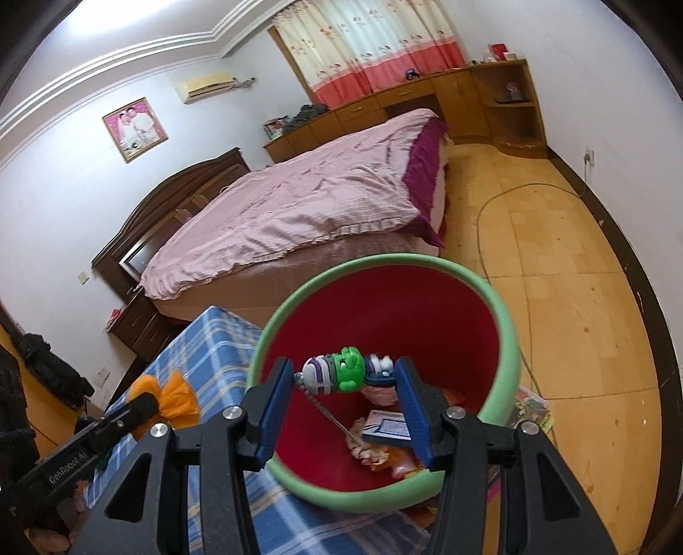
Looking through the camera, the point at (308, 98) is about 2671 millimetres away.
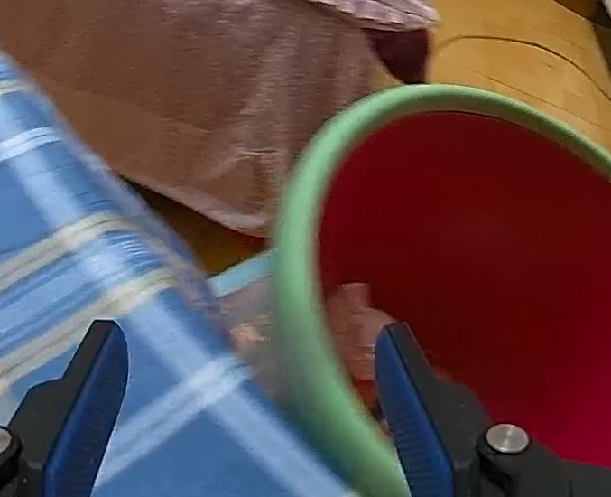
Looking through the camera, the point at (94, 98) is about 670 millimetres away.
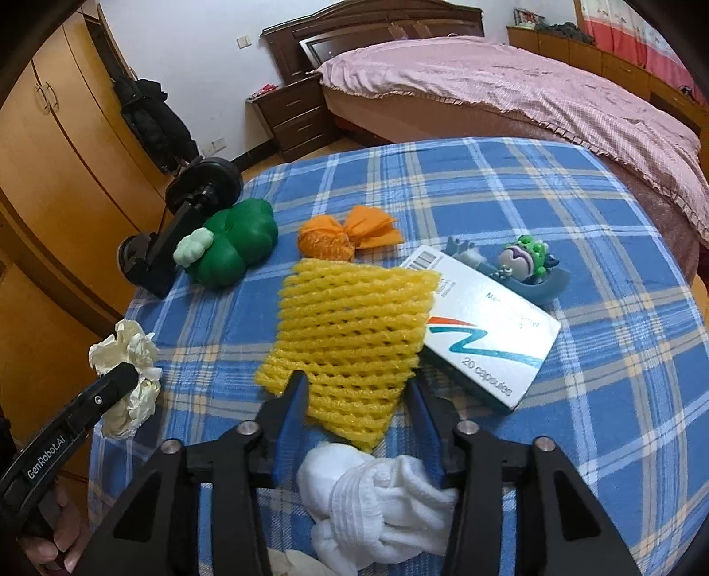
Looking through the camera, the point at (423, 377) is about 108 millimetres away.
